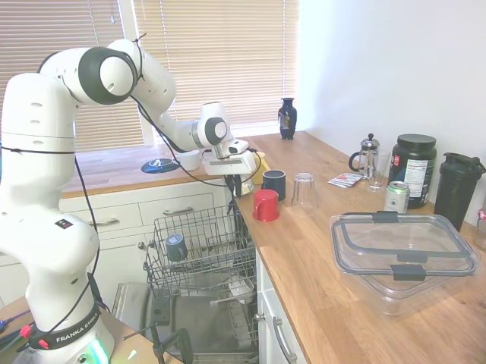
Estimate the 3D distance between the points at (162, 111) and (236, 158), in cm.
33.2
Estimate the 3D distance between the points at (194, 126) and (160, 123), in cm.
10.0
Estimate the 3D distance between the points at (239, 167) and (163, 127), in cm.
28.9
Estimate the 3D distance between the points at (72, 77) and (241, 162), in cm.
57.2
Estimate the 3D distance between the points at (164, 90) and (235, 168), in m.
0.400
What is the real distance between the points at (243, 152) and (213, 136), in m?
0.138
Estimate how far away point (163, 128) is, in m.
0.874
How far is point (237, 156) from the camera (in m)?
0.993
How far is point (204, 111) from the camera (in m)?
0.933
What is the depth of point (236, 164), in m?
1.019
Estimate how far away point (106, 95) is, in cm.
53.7
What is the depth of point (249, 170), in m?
1.001
